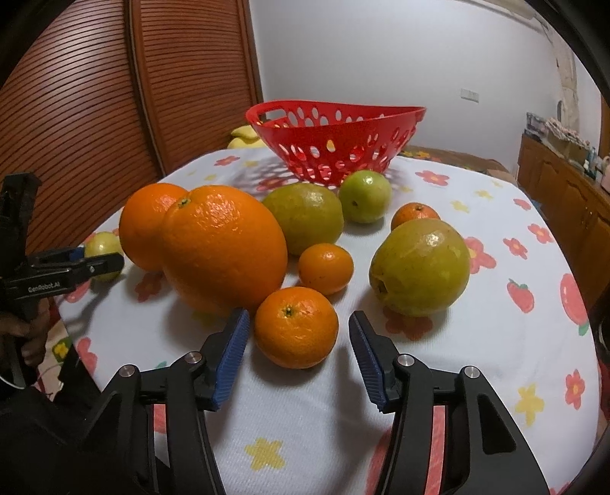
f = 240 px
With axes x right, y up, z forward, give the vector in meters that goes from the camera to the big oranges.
[-0.035, 0.002, 0.110]
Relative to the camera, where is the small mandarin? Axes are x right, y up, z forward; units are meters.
[-0.001, -0.034, 0.104]
